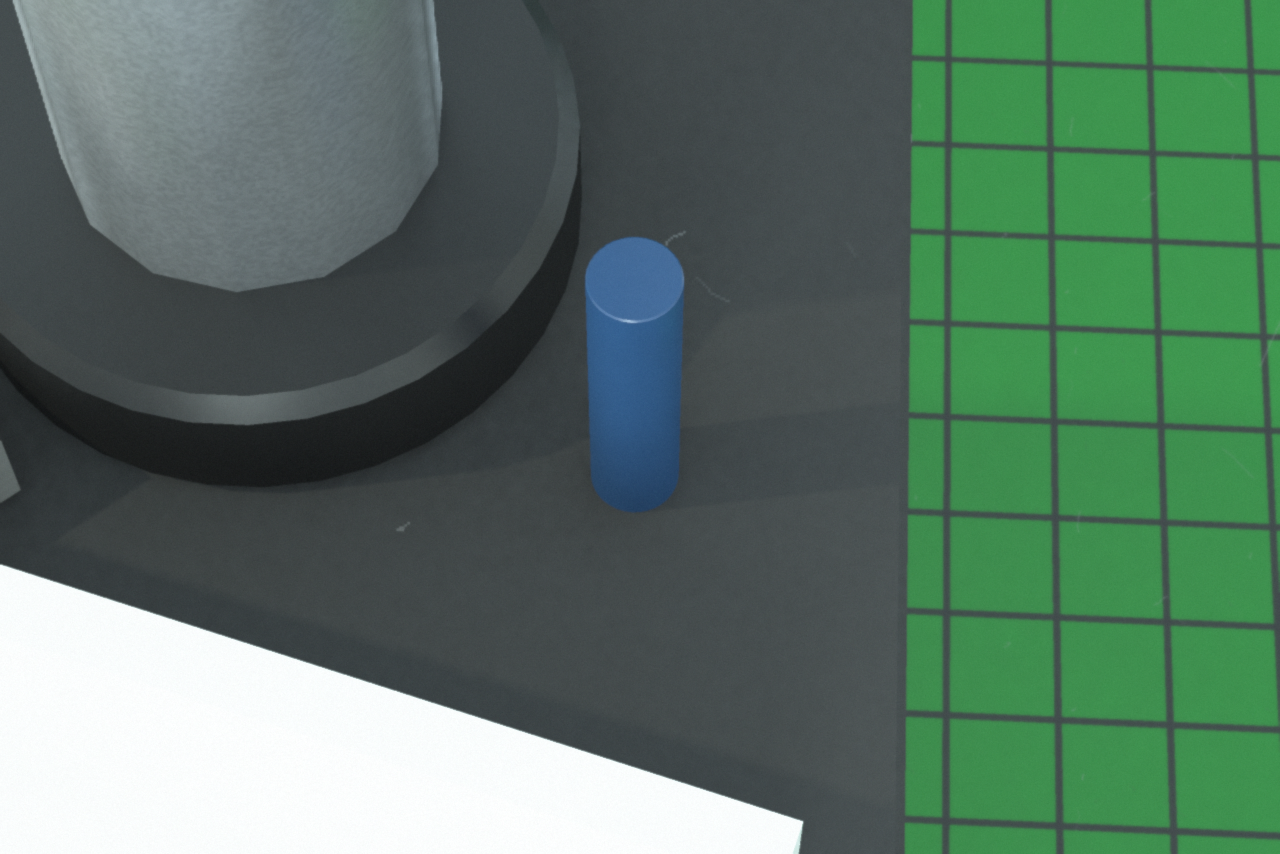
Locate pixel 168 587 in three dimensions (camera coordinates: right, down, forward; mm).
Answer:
(-91, 31, 612)

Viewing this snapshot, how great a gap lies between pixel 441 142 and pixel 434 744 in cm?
14.7

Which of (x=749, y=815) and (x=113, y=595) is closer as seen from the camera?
(x=749, y=815)

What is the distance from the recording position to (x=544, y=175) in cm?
61.3

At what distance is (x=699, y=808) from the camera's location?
512 mm

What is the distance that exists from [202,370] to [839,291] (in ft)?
0.437

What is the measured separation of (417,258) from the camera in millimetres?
605

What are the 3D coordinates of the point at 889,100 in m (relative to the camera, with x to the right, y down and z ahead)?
(0.052, -0.069, 0.663)

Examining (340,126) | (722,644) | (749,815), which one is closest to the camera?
(749,815)

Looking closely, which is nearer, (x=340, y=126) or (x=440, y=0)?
(x=340, y=126)

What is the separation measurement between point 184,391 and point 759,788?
0.131 m

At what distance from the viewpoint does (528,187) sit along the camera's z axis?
61.2 centimetres

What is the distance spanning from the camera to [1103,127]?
141.5cm

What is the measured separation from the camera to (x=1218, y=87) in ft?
4.675

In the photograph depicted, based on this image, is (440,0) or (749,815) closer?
(749,815)

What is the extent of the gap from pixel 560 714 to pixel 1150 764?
2.354 ft

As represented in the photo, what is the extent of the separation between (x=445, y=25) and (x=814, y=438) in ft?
0.362

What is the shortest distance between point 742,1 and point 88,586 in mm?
188

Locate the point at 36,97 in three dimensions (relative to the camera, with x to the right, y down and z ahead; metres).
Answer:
(-0.119, -0.065, 0.621)

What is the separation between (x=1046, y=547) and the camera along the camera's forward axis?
52.02 inches

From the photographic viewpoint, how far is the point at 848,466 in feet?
2.047

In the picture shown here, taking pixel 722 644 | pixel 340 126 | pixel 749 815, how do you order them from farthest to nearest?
1. pixel 722 644
2. pixel 340 126
3. pixel 749 815

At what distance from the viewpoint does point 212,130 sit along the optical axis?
55.1 centimetres
